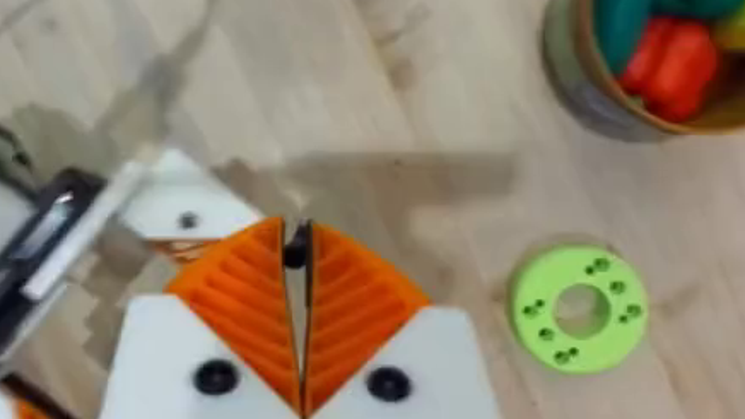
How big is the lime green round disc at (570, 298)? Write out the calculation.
Real span ≈ 9.2 cm
Opposite edges: (531, 259), (626, 355)
Apparent span = √((626 - 531)² + (355 - 259)²) = 135 px
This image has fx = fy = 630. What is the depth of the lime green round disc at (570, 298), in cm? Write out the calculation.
Depth = focal length · real span / apparent span = 630 · 9.2 / 135 = 42.9 cm
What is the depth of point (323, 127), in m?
0.441
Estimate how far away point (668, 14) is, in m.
0.368
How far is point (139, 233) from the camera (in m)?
0.276
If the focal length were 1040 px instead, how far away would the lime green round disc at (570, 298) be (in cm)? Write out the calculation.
Depth = focal length · real span / apparent span = 1040 · 9.2 / 135 = 70.9 cm
